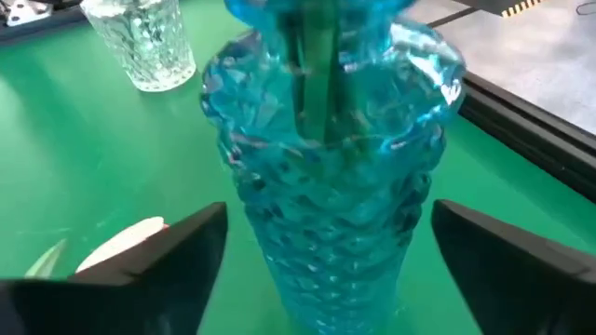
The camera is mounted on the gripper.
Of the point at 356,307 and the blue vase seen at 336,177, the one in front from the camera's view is the blue vase seen at 336,177.
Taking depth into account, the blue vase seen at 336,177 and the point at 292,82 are 0.9 inches apart.
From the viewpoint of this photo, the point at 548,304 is 2.4 inches away.
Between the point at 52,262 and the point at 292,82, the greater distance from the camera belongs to the point at 52,262.
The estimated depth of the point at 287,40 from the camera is 2.5 inches.
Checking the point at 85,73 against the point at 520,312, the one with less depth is the point at 520,312.
